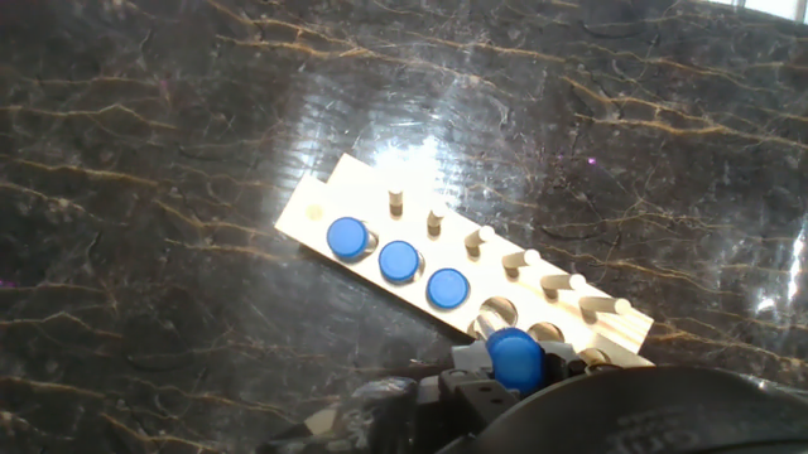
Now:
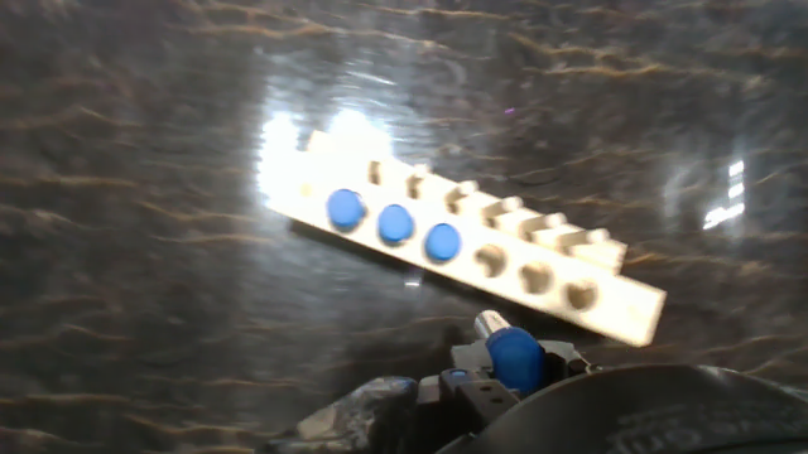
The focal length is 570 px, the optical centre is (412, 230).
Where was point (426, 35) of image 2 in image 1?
[474, 70]
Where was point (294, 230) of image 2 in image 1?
[304, 252]
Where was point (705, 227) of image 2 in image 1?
[749, 311]
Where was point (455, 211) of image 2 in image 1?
[476, 255]
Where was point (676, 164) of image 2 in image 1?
[726, 237]
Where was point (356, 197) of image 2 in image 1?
[361, 228]
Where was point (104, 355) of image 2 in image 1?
[95, 351]
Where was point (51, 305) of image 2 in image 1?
[54, 292]
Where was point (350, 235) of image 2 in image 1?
[352, 266]
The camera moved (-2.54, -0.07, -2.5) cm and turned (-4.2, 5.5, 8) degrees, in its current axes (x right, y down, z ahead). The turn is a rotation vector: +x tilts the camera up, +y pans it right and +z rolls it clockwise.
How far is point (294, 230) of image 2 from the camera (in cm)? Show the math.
In image 1: (304, 252)
Lens distortion: small
With the camera's turn undone = (304, 252) rotated by (4.2, -5.5, -8) degrees = (248, 229)
Disparity in x = 248 - 294 = -46 px
Pixels from centre = 248 - 412 = -164 px
Depth = (focal length * move right - pixels from centre * move ahead) / disparity = (570 * (-2.54) - (-164) * (-2.5)) / (-46) = (-1447.8 - 410) / (-46) = -1857.8 / (-46) = 40.4 cm
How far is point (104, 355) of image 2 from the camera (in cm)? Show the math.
In image 1: (95, 351)
Lens distortion: small
With the camera's turn undone = (95, 351) rotated by (4.2, -5.5, -8) degrees = (44, 362)
Disparity in x = 44 - 104 = -60 px
Pixels from centre = 44 - 412 = -368 px
Depth = (focal length * move right - pixels from centre * move ahead) / disparity = (570 * (-2.54) - (-368) * (-2.5)) / (-60) = (-1447.8 - 920) / (-60) = -2367.8 / (-60) = 39.5 cm
